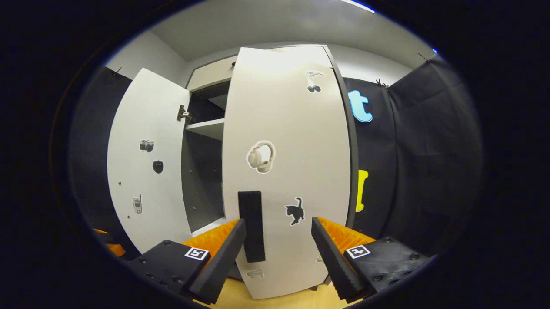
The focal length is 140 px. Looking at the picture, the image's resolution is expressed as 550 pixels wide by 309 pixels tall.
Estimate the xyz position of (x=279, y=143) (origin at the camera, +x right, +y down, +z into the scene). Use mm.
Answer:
(10, -24, 277)

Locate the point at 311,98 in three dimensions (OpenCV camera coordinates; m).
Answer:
(0.083, -0.147, 0.288)

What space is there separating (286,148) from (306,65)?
278 mm

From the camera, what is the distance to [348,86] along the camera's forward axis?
2.525ft

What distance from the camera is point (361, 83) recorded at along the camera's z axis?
77.0 cm

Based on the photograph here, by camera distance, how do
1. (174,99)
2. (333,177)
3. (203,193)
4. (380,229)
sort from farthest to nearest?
1. (380,229)
2. (203,193)
3. (174,99)
4. (333,177)

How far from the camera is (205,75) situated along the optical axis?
1.201 ft

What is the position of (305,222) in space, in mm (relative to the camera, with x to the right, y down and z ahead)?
(66, 167, 261)

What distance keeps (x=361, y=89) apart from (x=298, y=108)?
0.861 m

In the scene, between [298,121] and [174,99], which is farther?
[174,99]

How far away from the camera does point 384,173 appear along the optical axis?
0.678m

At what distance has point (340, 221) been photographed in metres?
0.261

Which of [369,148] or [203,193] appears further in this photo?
[369,148]

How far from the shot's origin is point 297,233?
25.8 cm

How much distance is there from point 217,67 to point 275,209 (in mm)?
531

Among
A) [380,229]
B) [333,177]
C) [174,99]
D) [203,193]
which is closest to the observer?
[333,177]

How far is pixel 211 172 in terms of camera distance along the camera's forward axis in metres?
0.562

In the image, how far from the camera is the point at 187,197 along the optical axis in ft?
1.292

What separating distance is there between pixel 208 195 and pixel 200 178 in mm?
102

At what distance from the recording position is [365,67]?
0.777 metres

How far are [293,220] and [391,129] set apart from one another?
970 mm

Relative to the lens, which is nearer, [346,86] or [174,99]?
[174,99]

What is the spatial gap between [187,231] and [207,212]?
155 millimetres
